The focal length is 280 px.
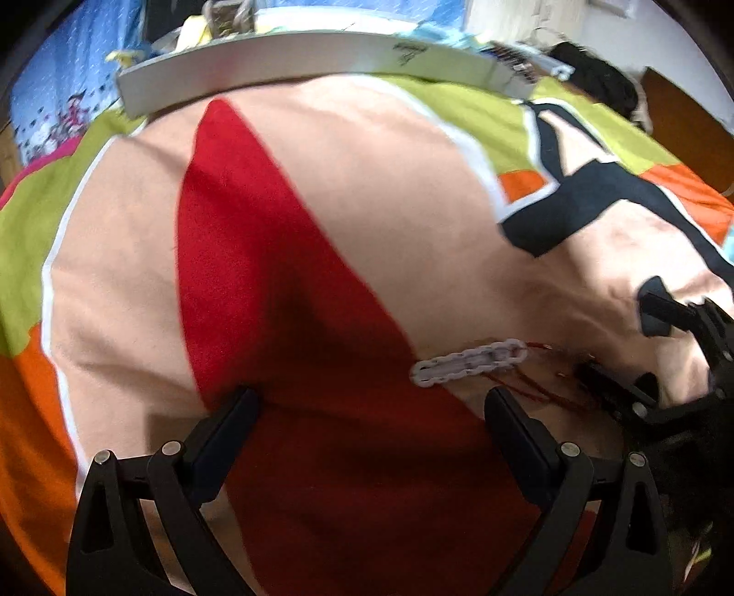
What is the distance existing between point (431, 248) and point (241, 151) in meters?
0.116

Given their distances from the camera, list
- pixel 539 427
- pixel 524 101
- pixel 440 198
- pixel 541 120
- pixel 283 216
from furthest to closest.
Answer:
1. pixel 524 101
2. pixel 541 120
3. pixel 440 198
4. pixel 283 216
5. pixel 539 427

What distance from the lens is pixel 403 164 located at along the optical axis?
0.488 ft

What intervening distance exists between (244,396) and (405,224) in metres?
0.117

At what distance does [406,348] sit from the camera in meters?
0.129

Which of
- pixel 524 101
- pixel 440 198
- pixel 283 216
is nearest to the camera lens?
pixel 283 216

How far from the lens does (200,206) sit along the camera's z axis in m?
0.105

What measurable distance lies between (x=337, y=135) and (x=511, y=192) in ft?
0.393

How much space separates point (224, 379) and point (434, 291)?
0.108m

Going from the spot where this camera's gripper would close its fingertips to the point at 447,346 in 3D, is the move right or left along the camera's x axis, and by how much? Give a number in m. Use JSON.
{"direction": "right", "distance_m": 0.039}

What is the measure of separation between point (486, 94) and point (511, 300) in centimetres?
18.5

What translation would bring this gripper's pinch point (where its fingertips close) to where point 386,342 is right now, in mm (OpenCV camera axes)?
(8, -20, -4)

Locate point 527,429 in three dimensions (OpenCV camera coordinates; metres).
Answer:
(0.053, 0.040, 0.077)

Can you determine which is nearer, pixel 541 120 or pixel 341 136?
pixel 341 136

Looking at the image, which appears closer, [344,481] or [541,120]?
[344,481]

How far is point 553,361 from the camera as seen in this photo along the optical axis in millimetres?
131

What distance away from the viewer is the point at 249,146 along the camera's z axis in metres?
0.120

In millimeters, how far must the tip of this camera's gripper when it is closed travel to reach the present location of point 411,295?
48

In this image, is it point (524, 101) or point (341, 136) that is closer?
point (341, 136)

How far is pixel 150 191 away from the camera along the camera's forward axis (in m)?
0.094

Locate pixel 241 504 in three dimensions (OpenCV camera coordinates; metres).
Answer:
(-0.055, 0.084, 0.091)

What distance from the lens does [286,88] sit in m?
0.131

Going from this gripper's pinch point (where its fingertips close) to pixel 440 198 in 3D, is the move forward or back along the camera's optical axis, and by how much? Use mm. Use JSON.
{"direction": "forward", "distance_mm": 24}

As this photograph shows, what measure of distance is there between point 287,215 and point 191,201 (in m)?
0.048

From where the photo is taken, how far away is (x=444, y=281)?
14.7 cm

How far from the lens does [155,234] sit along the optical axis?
9.4 centimetres

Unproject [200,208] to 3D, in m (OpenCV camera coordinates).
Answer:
(-0.076, -0.046, 0.105)
